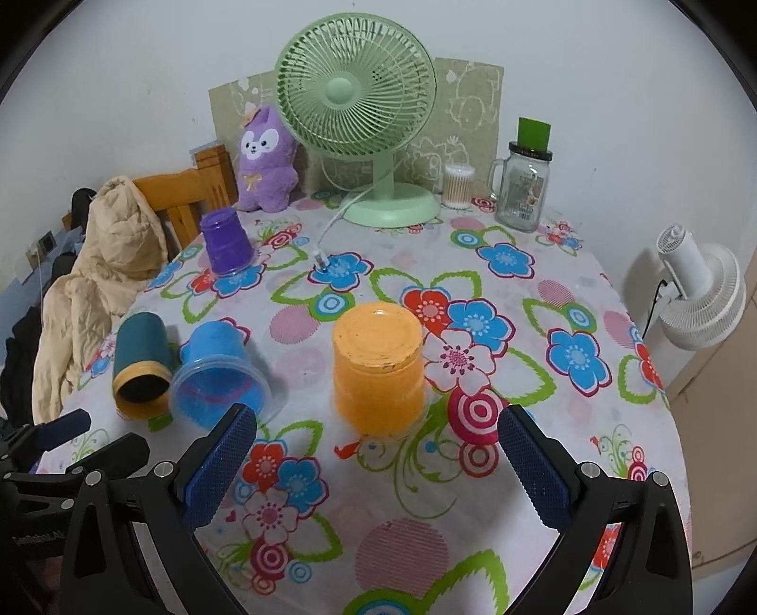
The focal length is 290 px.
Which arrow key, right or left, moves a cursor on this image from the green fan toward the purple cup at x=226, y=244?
left

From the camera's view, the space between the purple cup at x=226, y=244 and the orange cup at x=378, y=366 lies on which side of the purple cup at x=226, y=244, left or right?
right

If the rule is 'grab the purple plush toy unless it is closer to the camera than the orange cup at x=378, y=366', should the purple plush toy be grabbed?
yes

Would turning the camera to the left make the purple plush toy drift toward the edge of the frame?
no

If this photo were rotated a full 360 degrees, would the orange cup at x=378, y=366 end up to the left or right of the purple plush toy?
right

